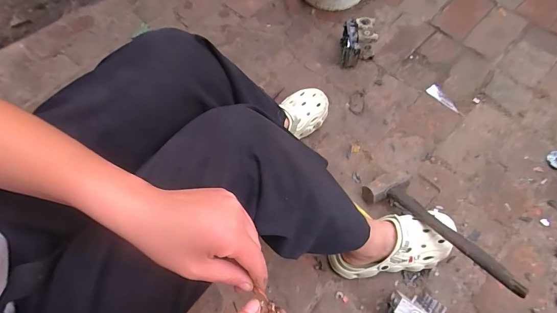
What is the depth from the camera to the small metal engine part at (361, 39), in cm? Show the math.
Edge pixels: (353, 18), (353, 67)
Physical size across the line of sight: about 14.0 cm
Size in pixels = 67 - 18 = 49 px
Focal length: about 320 px
Depth = focal length * physical size / size in pixels = 320 * 14.0 / 49 = 91.4 cm
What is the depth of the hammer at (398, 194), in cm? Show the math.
Edge pixels: (362, 187), (528, 290)
Physical size across the line of sight: about 38.9 cm
Size in pixels = sqrt((528 - 362)^2 + (290 - 187)^2) = 195 px
Depth = focal length * physical size / size in pixels = 320 * 38.9 / 195 = 63.8 cm
